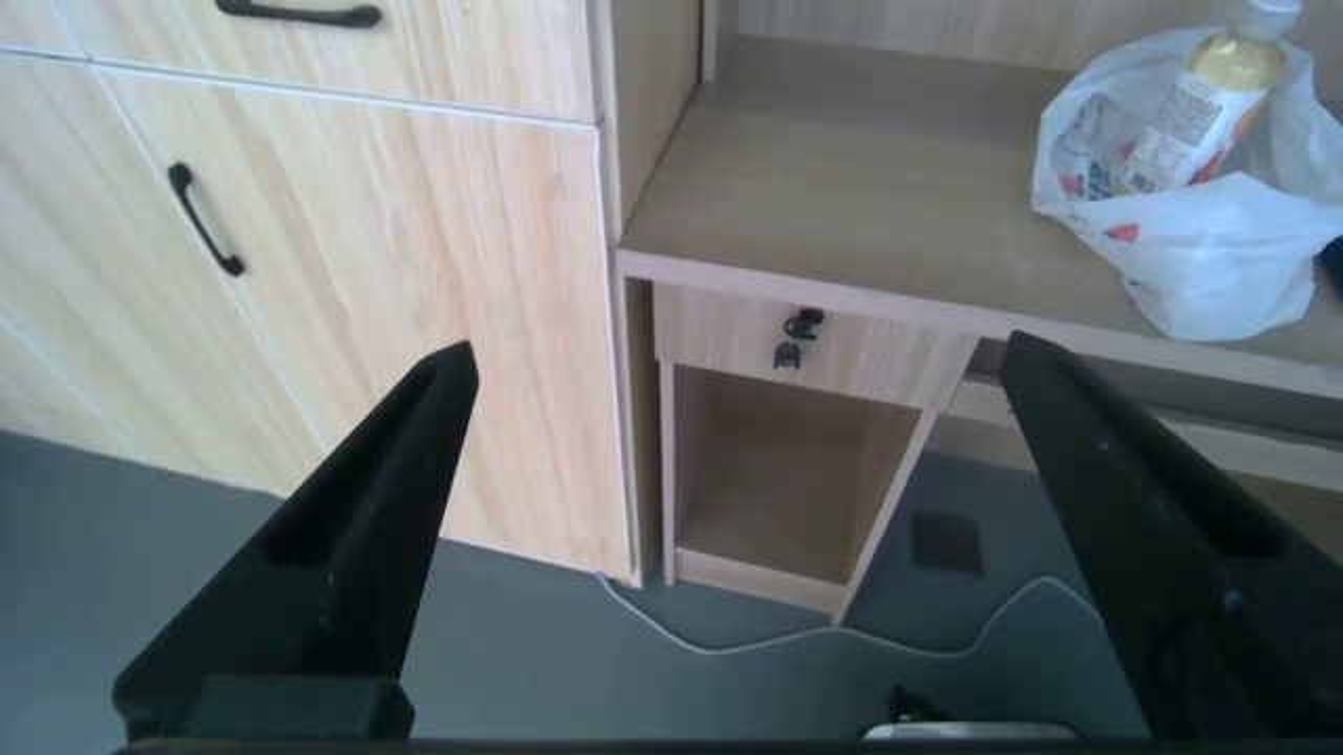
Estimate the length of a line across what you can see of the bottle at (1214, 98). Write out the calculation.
Actual size ~ 6.2 cm
Opposite edges: (1179, 76), (1250, 122)
Size in pixels = sqrt((1250 - 1179)**2 + (122 - 76)**2) = 85 px
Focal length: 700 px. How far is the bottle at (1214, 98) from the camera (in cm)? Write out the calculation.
Distance = focal length * actual size / size in pixels = 700 * 6.2 / 85 = 51.1 cm
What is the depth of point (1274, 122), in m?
0.567
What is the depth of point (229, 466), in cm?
96.3
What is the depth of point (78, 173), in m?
0.611
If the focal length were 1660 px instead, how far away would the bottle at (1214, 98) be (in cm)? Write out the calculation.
Distance = focal length * actual size / size in pixels = 1660 * 6.2 / 85 = 121.1 cm
